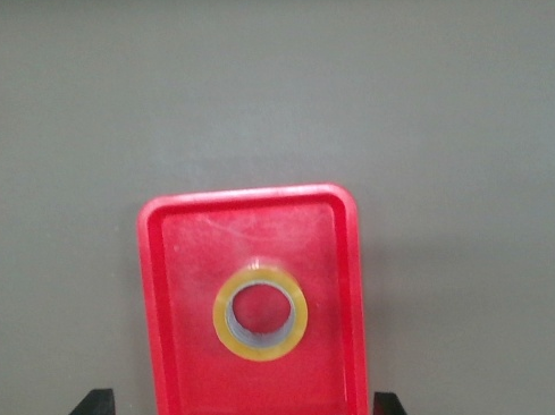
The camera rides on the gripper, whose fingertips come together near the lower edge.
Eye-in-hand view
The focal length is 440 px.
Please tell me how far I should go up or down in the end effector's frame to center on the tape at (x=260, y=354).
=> 11 centimetres down
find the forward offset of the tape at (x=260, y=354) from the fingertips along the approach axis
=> 35 centimetres
